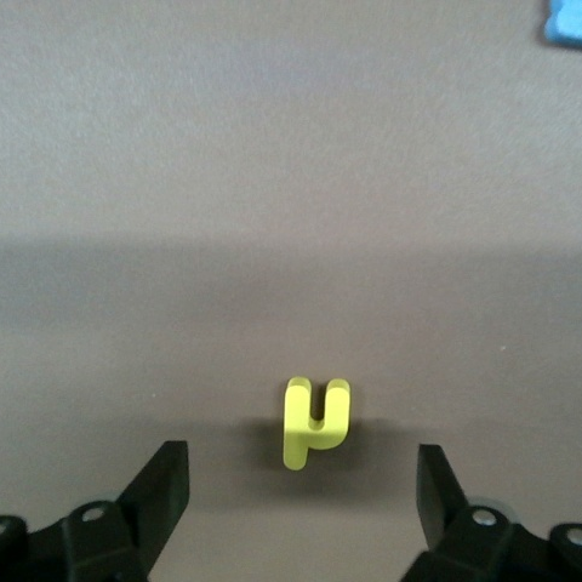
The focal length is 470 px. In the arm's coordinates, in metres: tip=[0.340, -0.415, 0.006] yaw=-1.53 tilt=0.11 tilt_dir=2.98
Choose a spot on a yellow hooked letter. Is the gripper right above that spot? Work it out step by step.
Yellow hooked letter: pixel (312, 423)
Spot straight below the gripper: (304, 462)
Gap right in the picture ≈ 0.003 m
Gap up in the picture ≈ 0.014 m
Picture right, in the arm's axes = (cos(yaw), sin(yaw)) = (cos(-1.53), sin(-1.53)) = (0.041, -0.999)
Picture up, in the arm's axes = (-sin(yaw), cos(yaw)) = (0.999, 0.041)
Move = gap right * picture right + gap up * picture up = 0.003 * (0.041, -0.999) + 0.014 * (0.999, 0.041) = (0.014, -0.002) m
New position = tip + move = (0.340, -0.415) + (0.014, -0.002) = (0.354, -0.417) m
Length of the move = sqrt(0.014^2 + (-0.002)^2) = 0.014 m
Lined up (within 0.02 m)? 0.014 < 0.02, so yes
